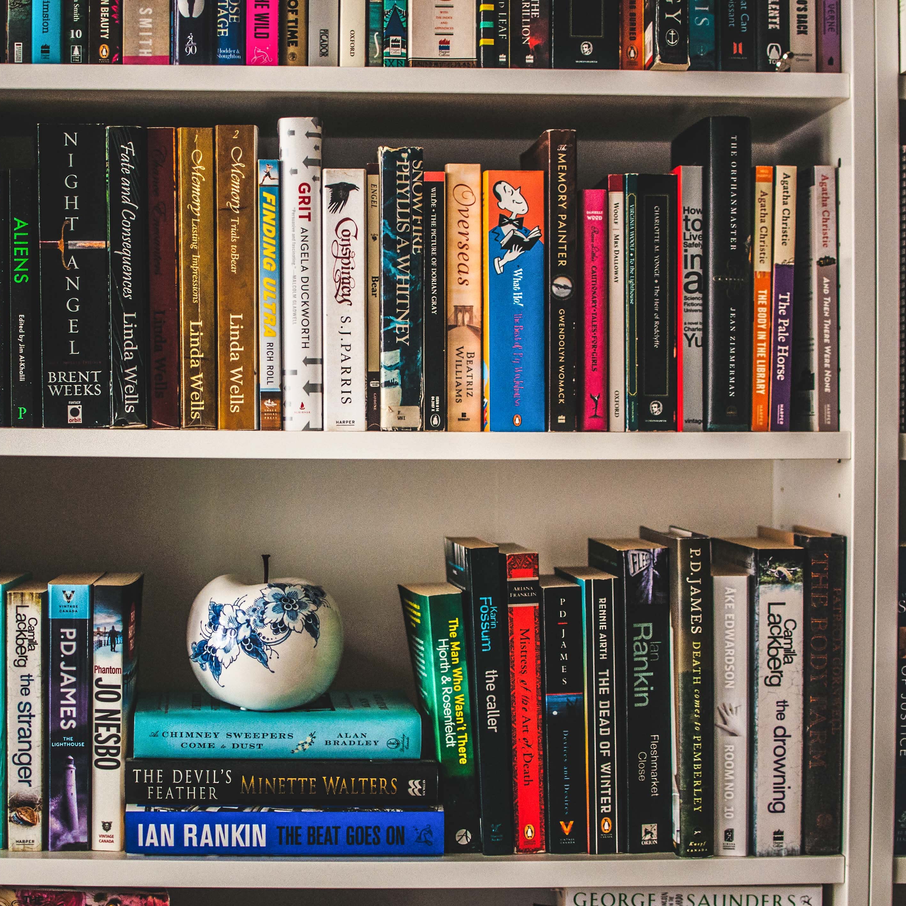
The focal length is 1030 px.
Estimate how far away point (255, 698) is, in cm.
79.1
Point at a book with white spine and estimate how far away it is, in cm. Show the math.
Location: (301, 269)
Edge pixels: (301, 116), (304, 430)
Apparent size = sqrt((304 - 301)**2 + (430 - 116)**2) = 314 px
Physical size ~ 23.5 cm
Distance = focal length * physical size / apparent size = 1030 * 23.5 / 314 = 77.1 cm
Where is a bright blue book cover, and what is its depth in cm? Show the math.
Location: (285, 832)
Edge pixels: (129, 830), (443, 832)
Apparent size = sqrt((443 - 129)**2 + (832 - 830)**2) = 314 px
Physical size ~ 23.5 cm
Distance = focal length * physical size / apparent size = 1030 * 23.5 / 314 = 77.1 cm
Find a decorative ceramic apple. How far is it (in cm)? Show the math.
Location: (264, 642)
Edge pixels: (186, 635), (341, 648)
Apparent size = sqrt((341 - 186)**2 + (648 - 635)**2) = 156 px
Physical size ~ 11.8 cm
Distance = focal length * physical size / apparent size = 1030 * 11.8 / 156 = 77.9 cm
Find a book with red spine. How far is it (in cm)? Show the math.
Location: (525, 695)
Edge pixels: (517, 545), (530, 850)
Apparent size = sqrt((530 - 517)**2 + (850 - 545)**2) = 305 px
Physical size ~ 23.3 cm
Distance = focal length * physical size / apparent size = 1030 * 23.3 / 305 = 78.7 cm
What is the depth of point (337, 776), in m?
0.78
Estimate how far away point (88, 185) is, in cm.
77.0
